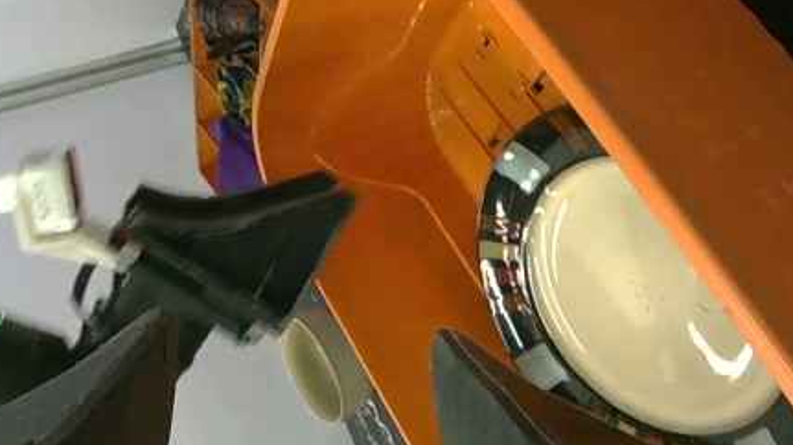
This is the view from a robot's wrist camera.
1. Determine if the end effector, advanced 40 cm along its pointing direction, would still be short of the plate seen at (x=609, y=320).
no
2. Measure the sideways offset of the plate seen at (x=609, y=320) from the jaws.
right 18.3 cm
